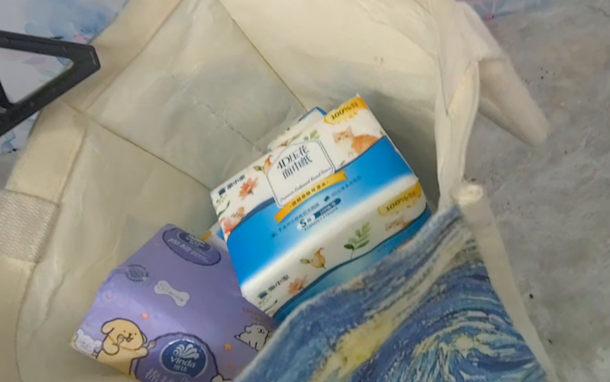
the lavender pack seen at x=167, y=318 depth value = 283 mm.
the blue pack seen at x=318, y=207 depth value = 291 mm.
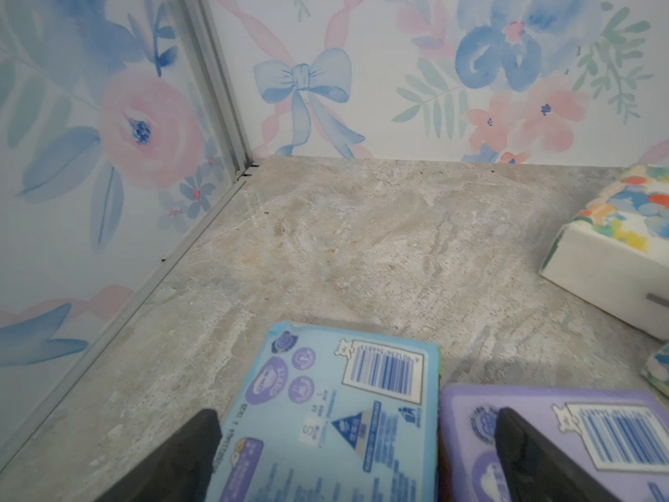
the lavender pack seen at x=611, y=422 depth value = 108 mm.
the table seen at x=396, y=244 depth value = 285 mm.
